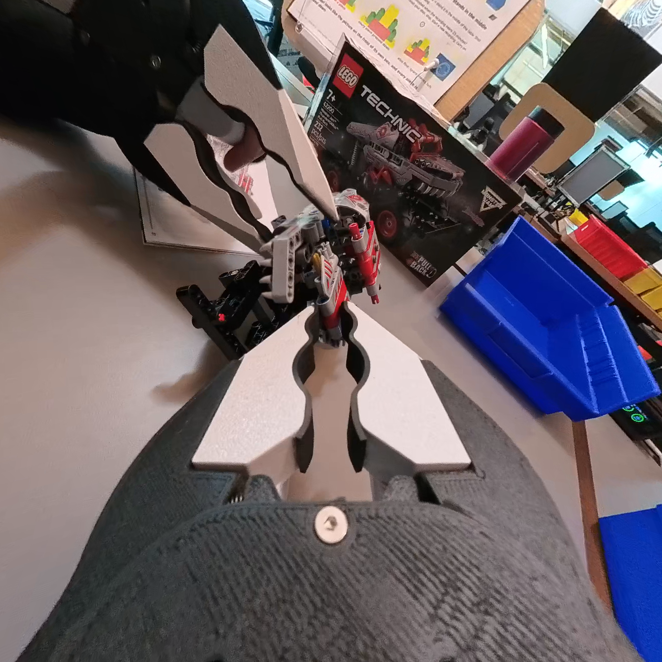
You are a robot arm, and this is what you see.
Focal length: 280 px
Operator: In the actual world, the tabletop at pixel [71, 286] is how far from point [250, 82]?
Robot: ~14.8cm
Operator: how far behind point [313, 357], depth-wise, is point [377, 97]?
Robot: ~20.6cm
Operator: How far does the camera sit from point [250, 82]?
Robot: ~13.5cm
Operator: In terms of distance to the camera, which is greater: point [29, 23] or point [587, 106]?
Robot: point [587, 106]
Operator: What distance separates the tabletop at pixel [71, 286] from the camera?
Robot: ~16.0cm
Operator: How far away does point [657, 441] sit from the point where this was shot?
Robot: ~43.8cm
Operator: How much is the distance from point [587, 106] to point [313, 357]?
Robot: ~176.0cm
